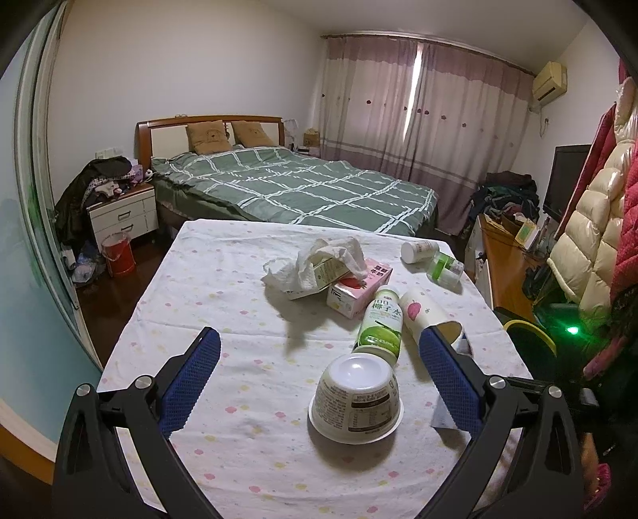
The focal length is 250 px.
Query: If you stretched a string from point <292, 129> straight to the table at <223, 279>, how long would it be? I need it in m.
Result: The actual distance between point <292, 129> and the table at <223, 279> is close to 3.41 m.
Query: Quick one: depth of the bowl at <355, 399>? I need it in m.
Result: The camera is separated from the bowl at <355, 399> by 0.18 m.
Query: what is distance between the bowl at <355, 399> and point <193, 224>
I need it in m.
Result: A string stretched from the bowl at <355, 399> to point <193, 224> would measure 0.49 m.
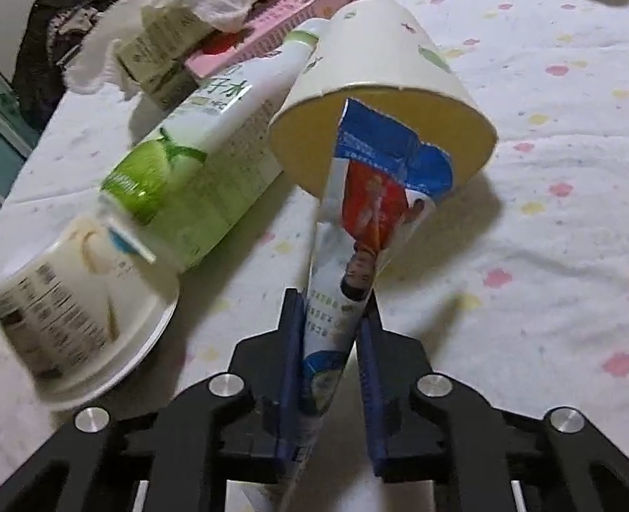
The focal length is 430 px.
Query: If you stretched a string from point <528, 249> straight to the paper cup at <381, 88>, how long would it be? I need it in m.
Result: The actual distance between point <528, 249> and the paper cup at <381, 88> is close to 0.08 m.
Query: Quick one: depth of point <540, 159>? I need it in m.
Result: The camera is separated from point <540, 159> by 0.16 m.
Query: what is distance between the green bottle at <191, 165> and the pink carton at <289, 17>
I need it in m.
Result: A string stretched from the green bottle at <191, 165> to the pink carton at <289, 17> would measure 0.12 m.
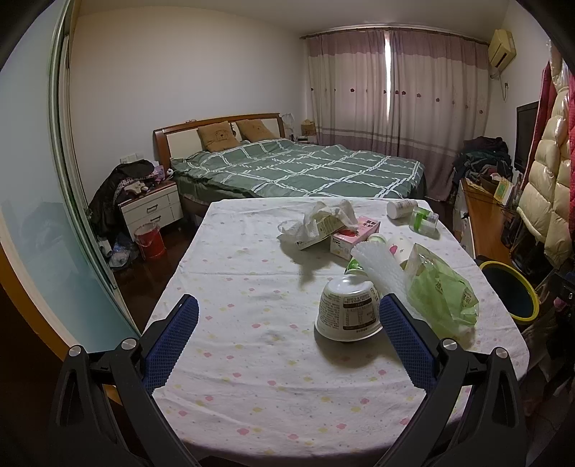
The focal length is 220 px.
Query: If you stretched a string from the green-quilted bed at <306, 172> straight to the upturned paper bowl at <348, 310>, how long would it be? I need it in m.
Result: The actual distance between the green-quilted bed at <306, 172> and the upturned paper bowl at <348, 310> is close to 1.51 m.
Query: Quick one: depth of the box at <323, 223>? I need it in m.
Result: The camera is separated from the box at <323, 223> by 0.40 m.
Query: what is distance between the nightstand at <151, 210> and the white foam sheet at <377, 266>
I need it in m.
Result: A string stretched from the nightstand at <151, 210> to the white foam sheet at <377, 266> would measure 2.02 m.
